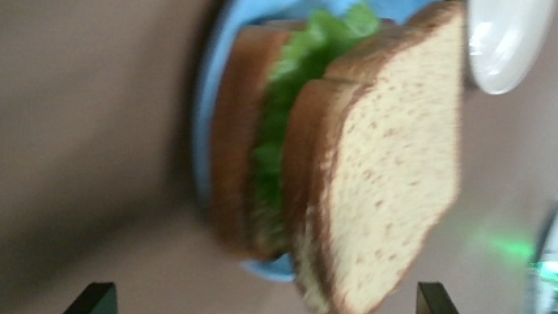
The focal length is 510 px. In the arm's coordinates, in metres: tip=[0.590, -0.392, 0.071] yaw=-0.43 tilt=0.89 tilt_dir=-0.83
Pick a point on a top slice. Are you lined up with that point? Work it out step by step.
Top slice: at (387, 157)
Spot straight below the gripper: (132, 203)
Gap right in the picture ≈ 0.072 m
Gap up in the picture ≈ 0.018 m
Picture right, in the arm's axes = (cos(yaw), sin(yaw)) = (cos(-0.43), sin(-0.43)) = (0.909, -0.417)
Picture up, in the arm's axes = (-sin(yaw), cos(yaw)) = (0.417, 0.909)
Move = gap right × picture right + gap up × picture up = 0.072 × (0.909, -0.417) + 0.018 × (0.417, 0.909) = (0.073, -0.014) m
Target = tip + move = (0.590, -0.392) + (0.073, -0.014) = (0.663, -0.406) m
Distance to move = √(0.073² + (-0.014)²) = 0.074 m
Lined up (within 0.02 m)? 0.074 ≥ 0.02, so no
